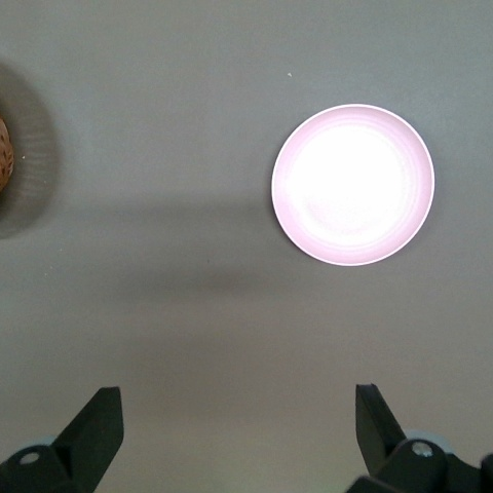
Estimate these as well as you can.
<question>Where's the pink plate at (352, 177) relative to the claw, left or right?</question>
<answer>Right for the pink plate at (352, 177).</answer>
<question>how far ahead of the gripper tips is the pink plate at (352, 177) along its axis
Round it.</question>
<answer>The pink plate at (352, 177): 14 inches.</answer>
